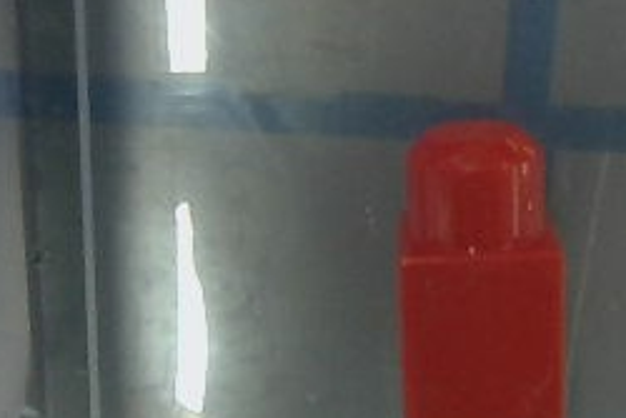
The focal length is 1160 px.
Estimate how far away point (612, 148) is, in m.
0.245
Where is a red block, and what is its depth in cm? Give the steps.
Location: (482, 286)
Opposite edges: (399, 282), (567, 282)
Span in pixels = 567 - 399 = 168 px
Real span ≈ 3.2 cm
Distance from the camera = focal length * real span / span in pixels = 1160 * 3.2 / 168 = 22.1 cm
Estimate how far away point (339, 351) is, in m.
0.260
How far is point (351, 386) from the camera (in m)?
0.262
